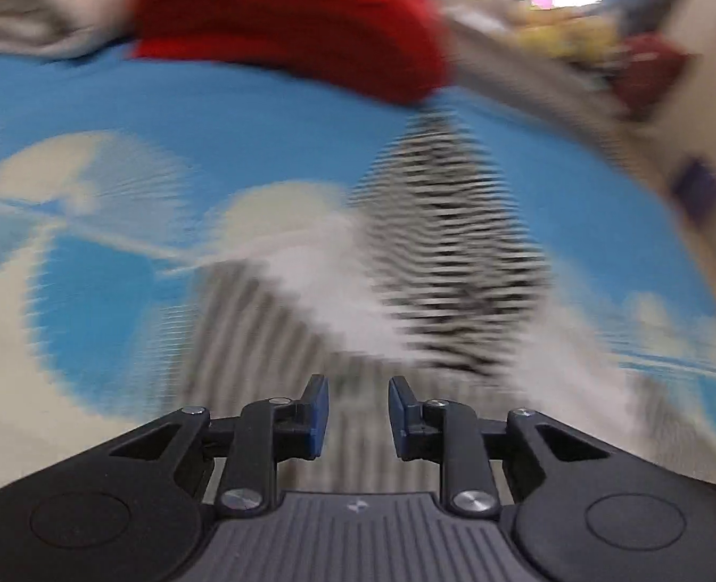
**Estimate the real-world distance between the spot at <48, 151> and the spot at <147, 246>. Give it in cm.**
21.9 centimetres

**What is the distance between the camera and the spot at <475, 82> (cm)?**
91.5 centimetres

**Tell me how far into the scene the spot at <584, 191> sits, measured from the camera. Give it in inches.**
29.7 inches

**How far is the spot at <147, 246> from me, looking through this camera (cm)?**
33.4 centimetres

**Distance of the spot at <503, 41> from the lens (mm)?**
914 millimetres

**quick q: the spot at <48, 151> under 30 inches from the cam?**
Yes

